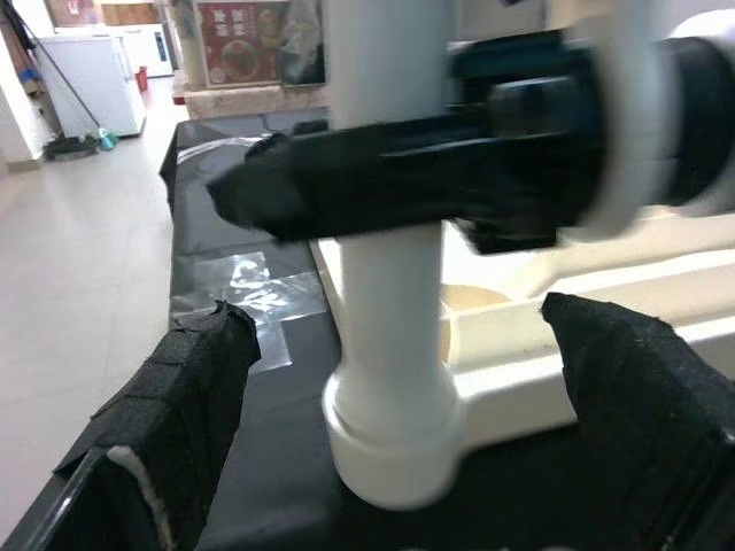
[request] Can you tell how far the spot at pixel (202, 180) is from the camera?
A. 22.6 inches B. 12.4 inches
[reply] A.
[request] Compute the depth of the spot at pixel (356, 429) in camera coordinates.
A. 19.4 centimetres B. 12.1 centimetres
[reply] A.
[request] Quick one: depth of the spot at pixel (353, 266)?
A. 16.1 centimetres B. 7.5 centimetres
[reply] A.
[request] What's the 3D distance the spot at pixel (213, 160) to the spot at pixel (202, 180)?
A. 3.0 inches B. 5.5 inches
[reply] A.
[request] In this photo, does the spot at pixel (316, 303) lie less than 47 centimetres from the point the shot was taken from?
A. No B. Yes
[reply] B.
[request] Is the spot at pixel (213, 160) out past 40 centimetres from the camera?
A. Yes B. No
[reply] A.
